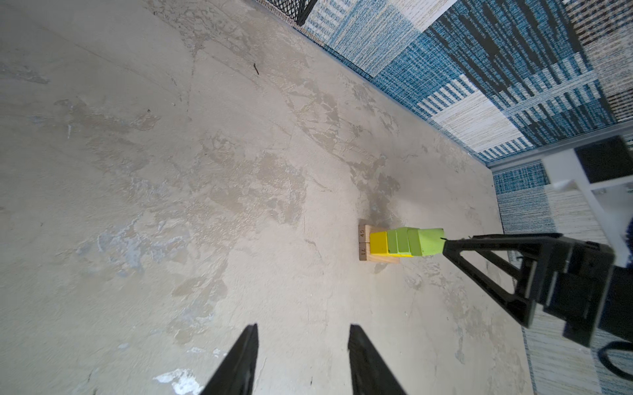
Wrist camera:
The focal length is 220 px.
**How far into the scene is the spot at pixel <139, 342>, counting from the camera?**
18.5 cm

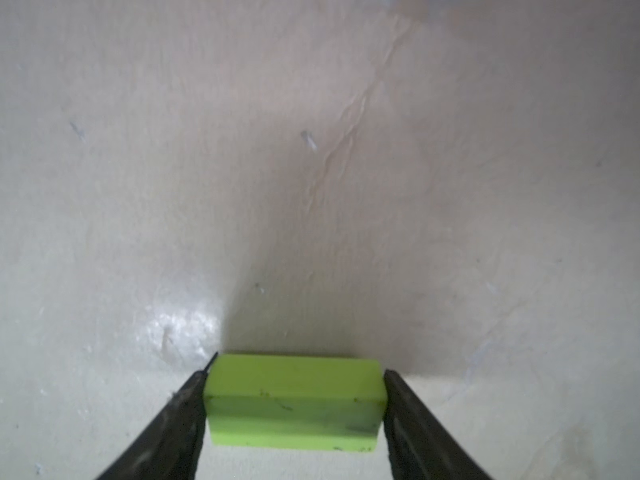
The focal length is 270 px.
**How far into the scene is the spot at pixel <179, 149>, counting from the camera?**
8.7 cm

